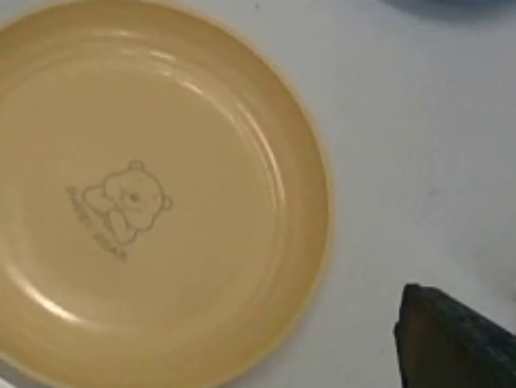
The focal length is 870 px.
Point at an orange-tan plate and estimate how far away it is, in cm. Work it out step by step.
Location: (122, 186)
Opposite edges: (33, 377), (211, 22)
Span in the image = sqrt((211 - 33)^2 + (377 - 22)^2) = 397 px
Real span: about 19.4 cm
Distance = focal length * real span / span in the image = 870 * 19.4 / 397 = 42.5 cm
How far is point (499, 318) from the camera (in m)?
0.458
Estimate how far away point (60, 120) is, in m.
0.421
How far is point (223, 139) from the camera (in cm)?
44.0
